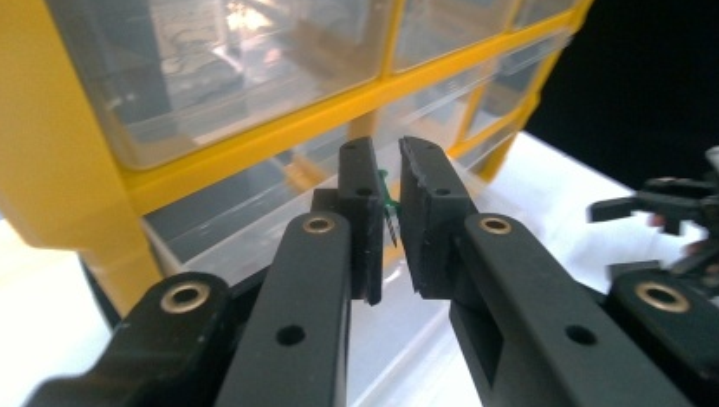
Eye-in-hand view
[INFO] the surface at (75,250) depth (from camera) (cm): 10.3
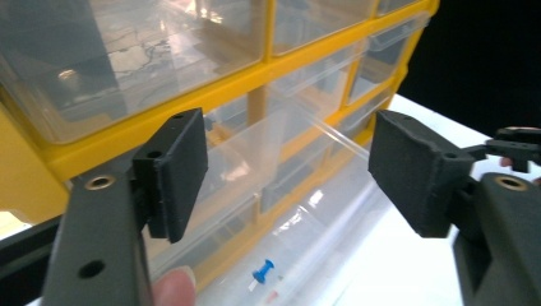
[INFO] the blue pushpin at pixel (263,270) depth (from camera) (cm): 28.9
